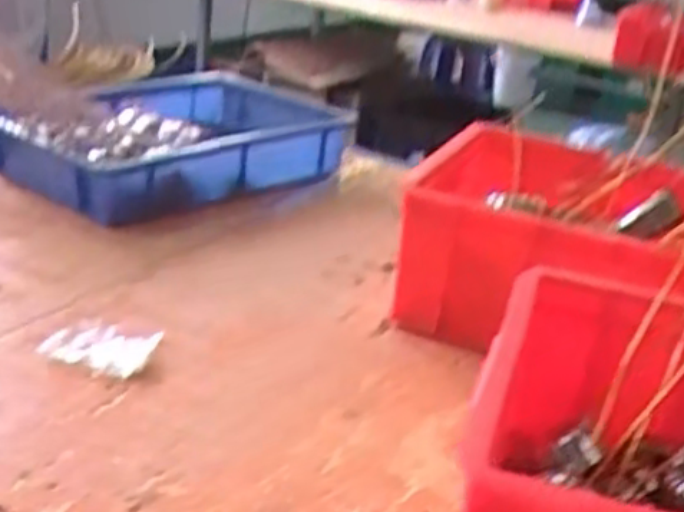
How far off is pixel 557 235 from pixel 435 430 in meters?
0.200

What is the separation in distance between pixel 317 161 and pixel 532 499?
83.1 cm

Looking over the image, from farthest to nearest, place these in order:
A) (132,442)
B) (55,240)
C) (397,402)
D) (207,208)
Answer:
(207,208) → (55,240) → (397,402) → (132,442)

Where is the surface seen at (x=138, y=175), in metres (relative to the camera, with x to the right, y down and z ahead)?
(-0.229, -0.090, 1.081)

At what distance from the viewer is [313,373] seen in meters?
0.842

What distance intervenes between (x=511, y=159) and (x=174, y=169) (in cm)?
38.3

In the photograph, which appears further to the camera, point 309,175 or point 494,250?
point 309,175

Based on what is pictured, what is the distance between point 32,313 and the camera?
34.66 inches

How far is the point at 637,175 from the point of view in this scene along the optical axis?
3.135ft

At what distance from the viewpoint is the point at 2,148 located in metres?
1.136

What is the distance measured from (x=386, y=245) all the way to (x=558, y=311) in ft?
1.341

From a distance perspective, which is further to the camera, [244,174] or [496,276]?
[244,174]

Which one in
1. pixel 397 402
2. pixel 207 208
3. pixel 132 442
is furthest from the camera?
pixel 207 208

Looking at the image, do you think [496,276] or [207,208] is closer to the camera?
[496,276]

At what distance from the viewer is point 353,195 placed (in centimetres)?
122.9

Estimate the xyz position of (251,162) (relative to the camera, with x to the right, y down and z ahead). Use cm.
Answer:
(-10.9, -11.3, 116.0)

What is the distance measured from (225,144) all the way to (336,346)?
0.381 m

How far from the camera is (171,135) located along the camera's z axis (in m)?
1.155

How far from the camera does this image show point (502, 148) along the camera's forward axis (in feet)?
3.470

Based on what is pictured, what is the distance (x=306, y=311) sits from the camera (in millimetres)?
943

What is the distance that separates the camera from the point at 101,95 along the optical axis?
1251 mm

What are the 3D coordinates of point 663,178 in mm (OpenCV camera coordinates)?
(325, -78, 959)

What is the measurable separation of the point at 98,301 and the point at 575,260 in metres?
0.444
